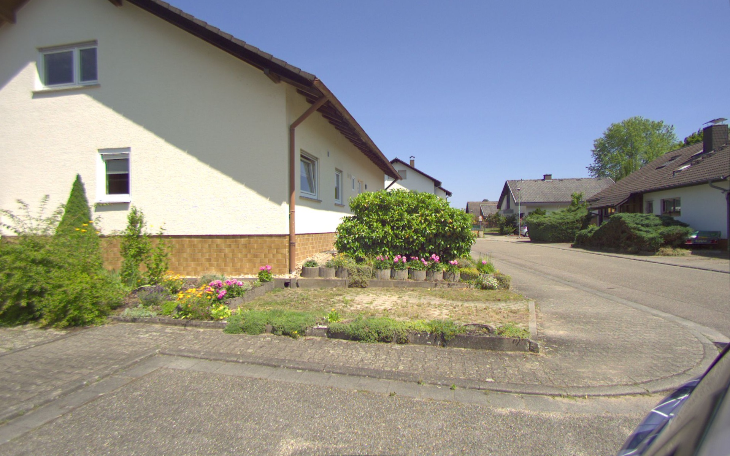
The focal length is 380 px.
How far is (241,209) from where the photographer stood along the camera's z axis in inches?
337

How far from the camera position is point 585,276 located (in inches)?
428

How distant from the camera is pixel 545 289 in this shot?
854cm

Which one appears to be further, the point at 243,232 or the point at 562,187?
the point at 562,187

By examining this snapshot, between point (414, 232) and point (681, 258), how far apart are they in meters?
13.6

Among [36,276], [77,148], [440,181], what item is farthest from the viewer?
[440,181]

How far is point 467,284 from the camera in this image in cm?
836

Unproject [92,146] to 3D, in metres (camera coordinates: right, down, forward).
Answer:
(-6.68, -1.86, 9.44)

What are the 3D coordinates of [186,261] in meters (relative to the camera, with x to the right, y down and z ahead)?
(-4.07, 0.86, 8.88)

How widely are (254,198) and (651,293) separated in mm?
9034

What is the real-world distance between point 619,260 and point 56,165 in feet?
62.8

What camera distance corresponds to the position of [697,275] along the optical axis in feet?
34.8

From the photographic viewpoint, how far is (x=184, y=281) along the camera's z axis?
23.9 feet

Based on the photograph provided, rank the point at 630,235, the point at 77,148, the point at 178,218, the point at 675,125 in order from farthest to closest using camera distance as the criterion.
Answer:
the point at 675,125
the point at 630,235
the point at 77,148
the point at 178,218

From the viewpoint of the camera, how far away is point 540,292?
8136 millimetres

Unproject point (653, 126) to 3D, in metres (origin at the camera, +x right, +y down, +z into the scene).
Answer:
(49.01, -15.61, 63.04)

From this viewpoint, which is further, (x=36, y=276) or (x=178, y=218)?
(x=178, y=218)

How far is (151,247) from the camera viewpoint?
7.64m

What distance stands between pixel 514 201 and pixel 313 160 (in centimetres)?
4572

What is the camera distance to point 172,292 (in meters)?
6.97

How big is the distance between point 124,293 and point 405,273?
17.2 ft

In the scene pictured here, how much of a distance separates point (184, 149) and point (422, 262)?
6.10 meters

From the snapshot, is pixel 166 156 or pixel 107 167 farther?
pixel 107 167
